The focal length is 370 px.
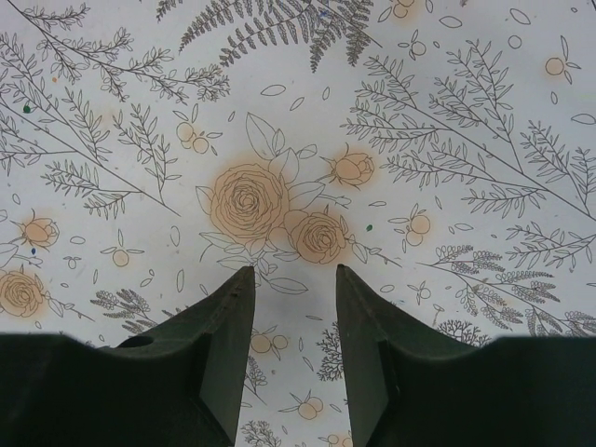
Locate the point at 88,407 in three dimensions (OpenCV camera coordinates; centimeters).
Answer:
(-2.2, 1.9, 3.9)

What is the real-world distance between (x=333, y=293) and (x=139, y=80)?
14.8 cm

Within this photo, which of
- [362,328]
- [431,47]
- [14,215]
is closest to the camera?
[362,328]

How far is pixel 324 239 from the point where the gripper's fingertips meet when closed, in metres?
0.05

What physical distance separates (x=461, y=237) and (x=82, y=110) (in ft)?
0.68

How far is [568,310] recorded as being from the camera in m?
0.19

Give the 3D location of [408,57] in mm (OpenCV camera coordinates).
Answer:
(53, -82, 176)

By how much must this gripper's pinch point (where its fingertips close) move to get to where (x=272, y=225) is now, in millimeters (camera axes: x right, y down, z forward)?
(-12, -20, 42)

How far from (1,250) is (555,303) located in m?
0.30

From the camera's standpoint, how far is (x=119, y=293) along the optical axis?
20.1cm

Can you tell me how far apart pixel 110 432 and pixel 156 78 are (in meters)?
0.18

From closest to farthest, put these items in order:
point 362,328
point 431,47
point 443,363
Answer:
point 443,363, point 362,328, point 431,47

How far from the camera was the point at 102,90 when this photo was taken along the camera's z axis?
18.5 centimetres

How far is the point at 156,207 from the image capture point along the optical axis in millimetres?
193

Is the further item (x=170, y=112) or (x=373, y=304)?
(x=170, y=112)

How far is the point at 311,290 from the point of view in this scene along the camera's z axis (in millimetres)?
195

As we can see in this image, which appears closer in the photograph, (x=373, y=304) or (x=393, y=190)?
(x=373, y=304)

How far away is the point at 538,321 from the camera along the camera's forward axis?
0.19m

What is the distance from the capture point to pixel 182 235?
0.637 ft

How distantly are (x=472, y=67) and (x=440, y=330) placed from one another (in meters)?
0.13

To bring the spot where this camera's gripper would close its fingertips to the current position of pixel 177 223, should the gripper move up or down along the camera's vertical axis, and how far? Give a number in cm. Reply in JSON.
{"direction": "up", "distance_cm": 2.1}

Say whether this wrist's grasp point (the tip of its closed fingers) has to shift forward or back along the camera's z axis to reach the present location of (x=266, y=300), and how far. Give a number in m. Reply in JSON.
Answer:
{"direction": "forward", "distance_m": 0.048}

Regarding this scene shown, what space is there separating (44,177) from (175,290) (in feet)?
0.30

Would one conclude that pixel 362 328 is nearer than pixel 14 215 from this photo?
Yes

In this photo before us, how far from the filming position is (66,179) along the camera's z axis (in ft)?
0.63

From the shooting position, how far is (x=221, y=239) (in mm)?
193

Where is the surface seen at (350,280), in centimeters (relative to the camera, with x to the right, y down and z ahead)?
(1.8, 1.8, 12.3)
